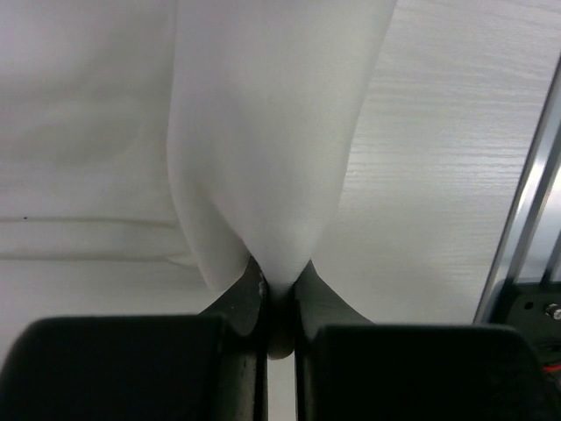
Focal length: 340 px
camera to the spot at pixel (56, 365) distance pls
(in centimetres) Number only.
3

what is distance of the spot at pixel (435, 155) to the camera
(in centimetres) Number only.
19

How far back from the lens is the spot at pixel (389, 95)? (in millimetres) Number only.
170

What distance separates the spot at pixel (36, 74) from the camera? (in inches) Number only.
5

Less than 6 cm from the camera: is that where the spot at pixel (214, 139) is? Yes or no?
no

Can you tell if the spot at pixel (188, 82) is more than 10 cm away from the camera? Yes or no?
yes

